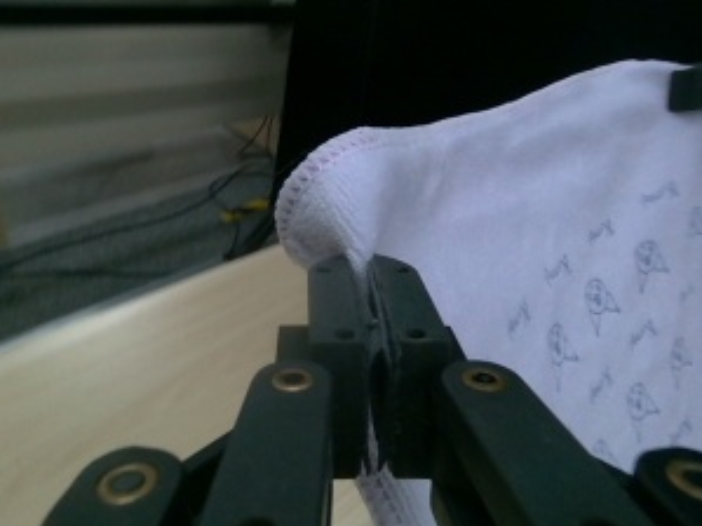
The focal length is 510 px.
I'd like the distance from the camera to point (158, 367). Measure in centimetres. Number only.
39.0
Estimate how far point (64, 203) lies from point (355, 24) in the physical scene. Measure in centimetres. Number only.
107.5
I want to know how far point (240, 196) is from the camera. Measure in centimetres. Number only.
190.5
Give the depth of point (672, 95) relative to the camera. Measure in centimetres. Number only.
30.4
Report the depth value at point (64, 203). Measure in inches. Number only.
62.7
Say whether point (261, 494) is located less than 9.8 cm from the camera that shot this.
Yes
